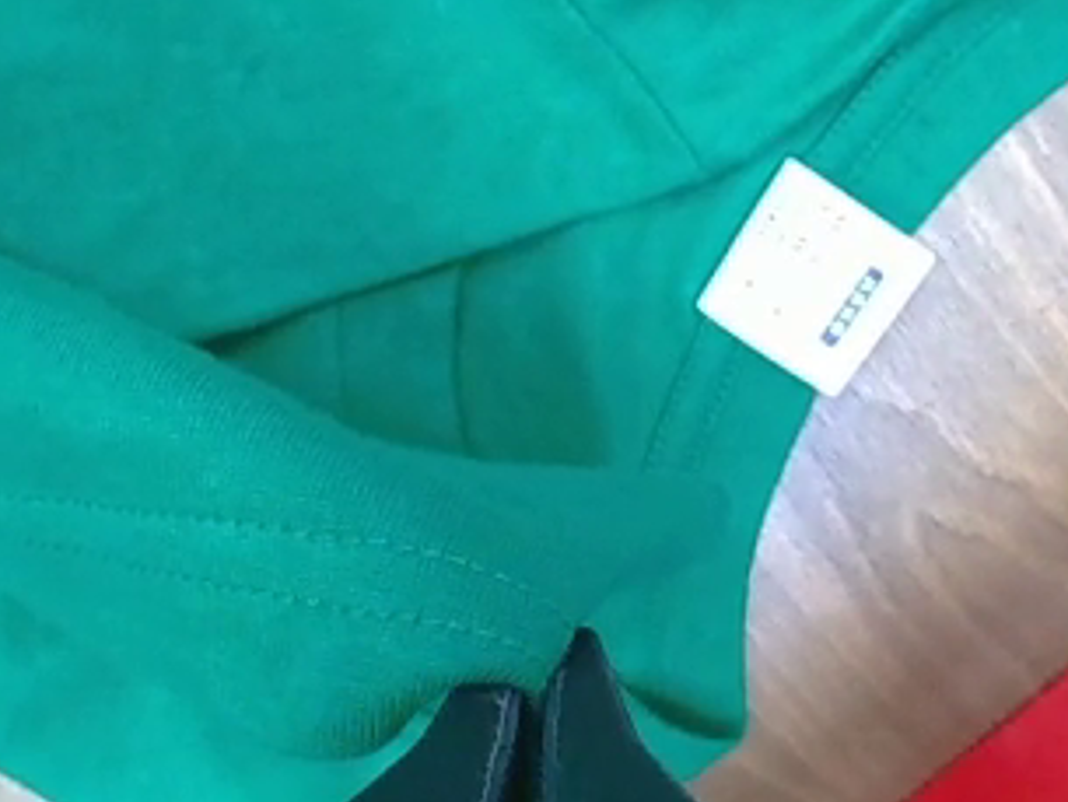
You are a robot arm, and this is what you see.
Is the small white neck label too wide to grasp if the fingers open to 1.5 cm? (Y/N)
Y
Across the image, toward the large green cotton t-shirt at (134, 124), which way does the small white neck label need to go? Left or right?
left
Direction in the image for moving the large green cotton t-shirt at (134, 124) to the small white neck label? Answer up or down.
down
